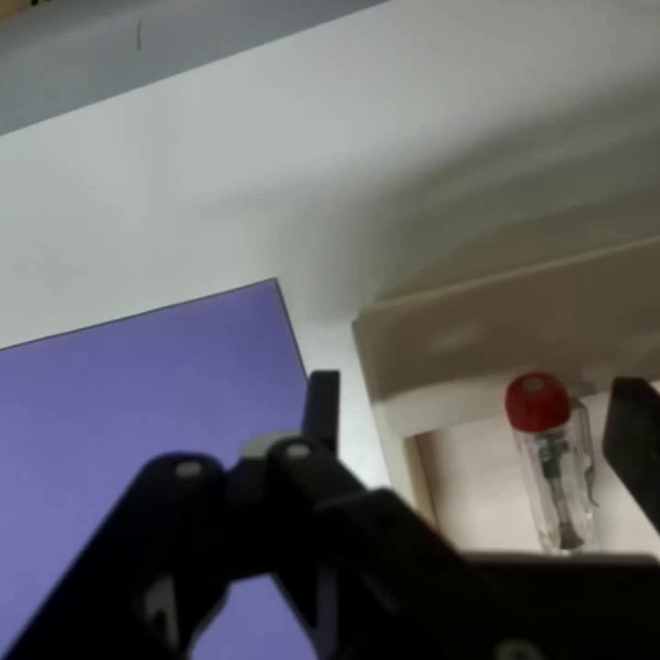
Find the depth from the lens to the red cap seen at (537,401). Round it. 7 inches.
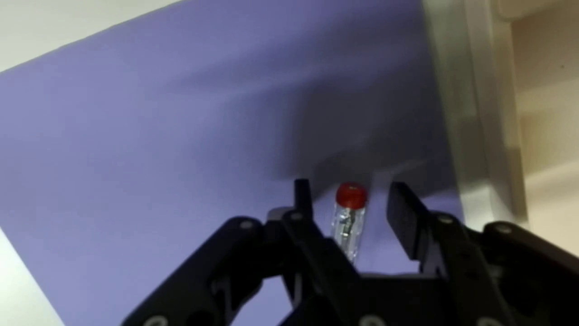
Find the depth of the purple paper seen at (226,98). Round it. 7 inches.
